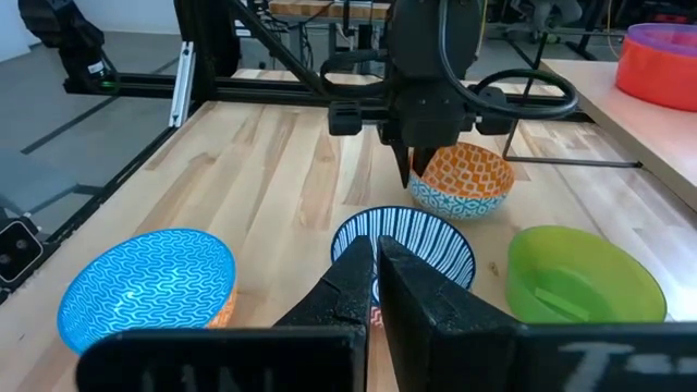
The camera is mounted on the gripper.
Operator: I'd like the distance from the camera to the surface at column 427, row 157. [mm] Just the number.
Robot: 368
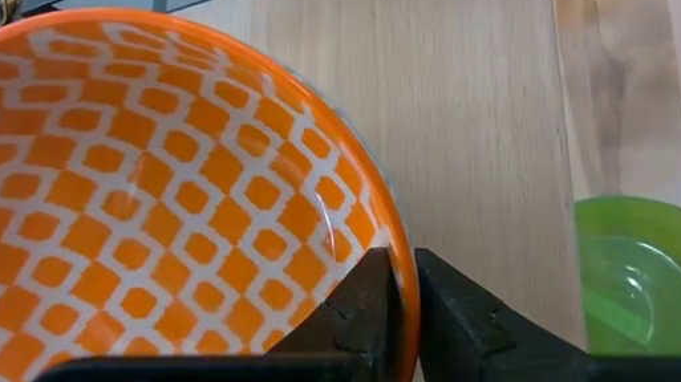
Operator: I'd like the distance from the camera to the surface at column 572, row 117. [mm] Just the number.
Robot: 252
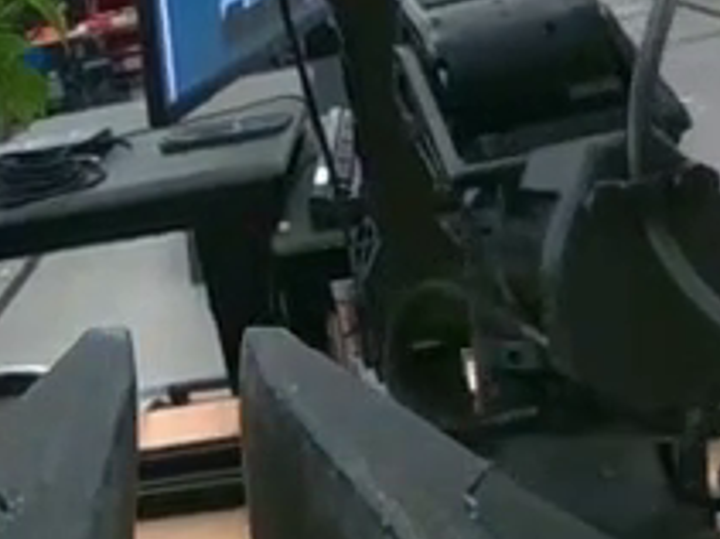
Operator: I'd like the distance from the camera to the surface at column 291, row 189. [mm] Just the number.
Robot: 1238
